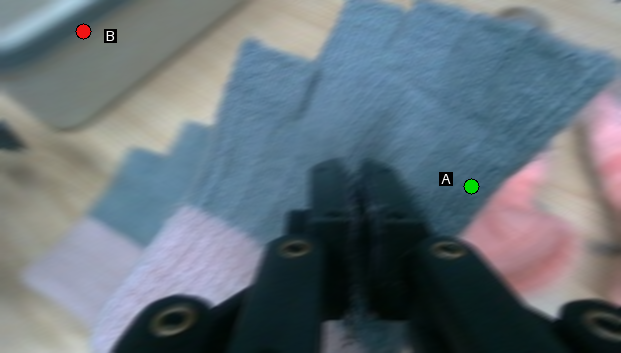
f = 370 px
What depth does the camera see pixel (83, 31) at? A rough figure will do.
26 centimetres
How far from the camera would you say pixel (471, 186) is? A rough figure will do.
11 centimetres
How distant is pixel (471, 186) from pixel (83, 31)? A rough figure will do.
28 centimetres
